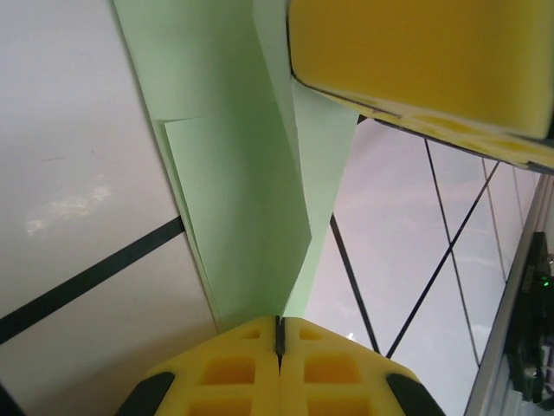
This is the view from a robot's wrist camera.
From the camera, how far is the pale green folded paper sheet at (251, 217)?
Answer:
~9.7cm.
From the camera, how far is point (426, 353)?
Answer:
~17.9cm.
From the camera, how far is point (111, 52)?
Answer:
~7.4cm.
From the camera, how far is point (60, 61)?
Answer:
~6.7cm.
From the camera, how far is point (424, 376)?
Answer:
~17.6cm.
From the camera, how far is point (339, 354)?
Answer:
~7.1cm.
